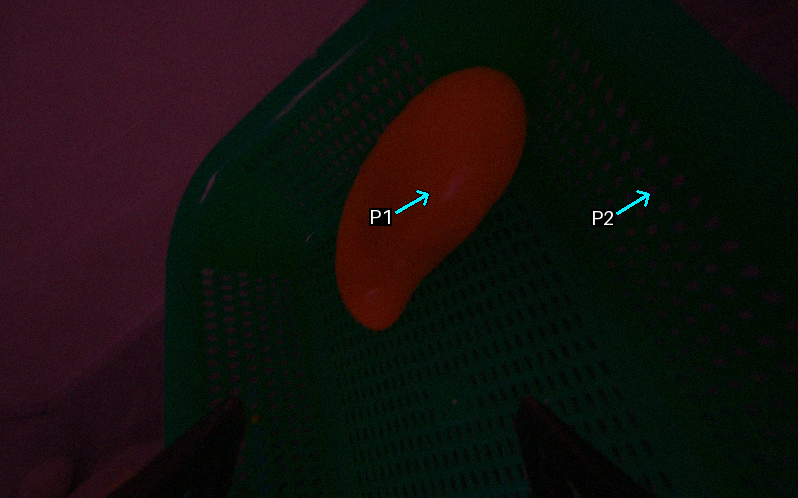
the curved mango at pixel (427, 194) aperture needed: 69 millimetres.
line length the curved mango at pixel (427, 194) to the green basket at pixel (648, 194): 88 millimetres.
